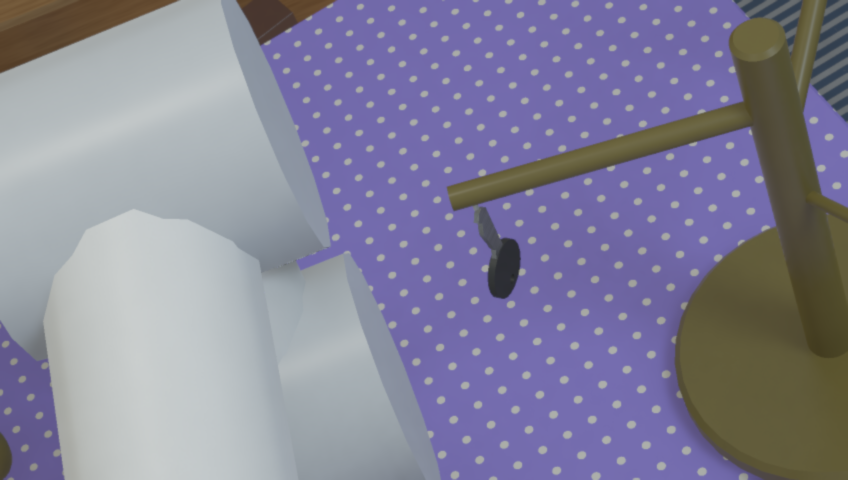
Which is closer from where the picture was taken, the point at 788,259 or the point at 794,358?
the point at 788,259

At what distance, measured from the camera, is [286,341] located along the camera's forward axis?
76.3cm

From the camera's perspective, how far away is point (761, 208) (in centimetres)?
103.7

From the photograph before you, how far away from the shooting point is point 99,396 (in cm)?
69.2

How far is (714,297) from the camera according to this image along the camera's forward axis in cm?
99.8

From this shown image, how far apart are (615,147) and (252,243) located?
0.591 feet

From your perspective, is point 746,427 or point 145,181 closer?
point 145,181

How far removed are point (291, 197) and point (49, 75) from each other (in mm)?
93

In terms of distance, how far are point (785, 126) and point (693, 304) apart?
18.4 centimetres

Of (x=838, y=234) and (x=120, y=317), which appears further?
(x=838, y=234)

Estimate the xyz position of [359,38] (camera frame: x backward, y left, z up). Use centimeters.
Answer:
(-117.9, 3.5, 11.1)

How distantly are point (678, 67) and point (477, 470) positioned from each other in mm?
246

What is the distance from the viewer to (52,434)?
42.51 inches

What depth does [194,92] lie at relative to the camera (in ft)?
2.322

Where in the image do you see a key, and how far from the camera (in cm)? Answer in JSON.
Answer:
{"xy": [501, 256], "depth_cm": 88.2}

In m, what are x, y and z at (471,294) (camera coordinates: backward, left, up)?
(-1.056, -0.023, -0.027)

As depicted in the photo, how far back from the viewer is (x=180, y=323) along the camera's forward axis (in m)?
0.697

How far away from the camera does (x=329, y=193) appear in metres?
1.120
